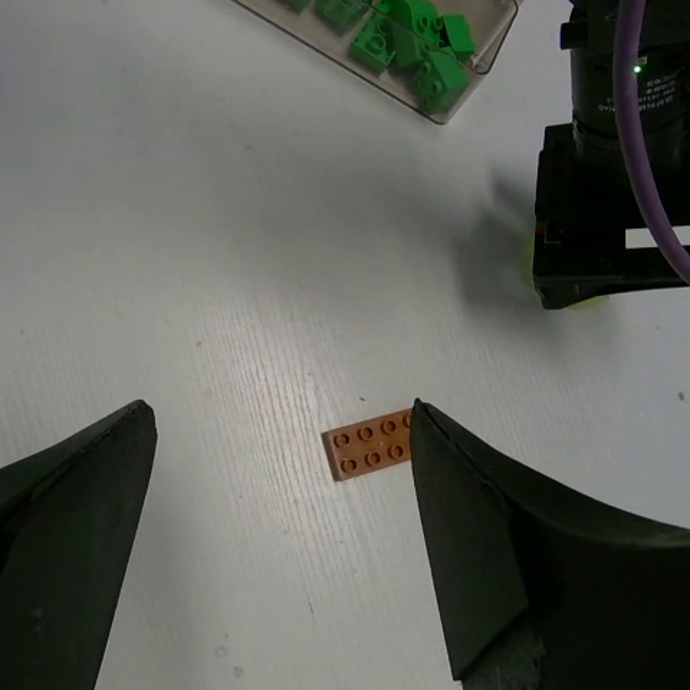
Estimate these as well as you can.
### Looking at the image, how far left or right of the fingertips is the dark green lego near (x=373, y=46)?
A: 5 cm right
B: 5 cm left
A: 5 cm right

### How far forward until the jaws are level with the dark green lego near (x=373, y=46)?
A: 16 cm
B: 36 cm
B: 36 cm

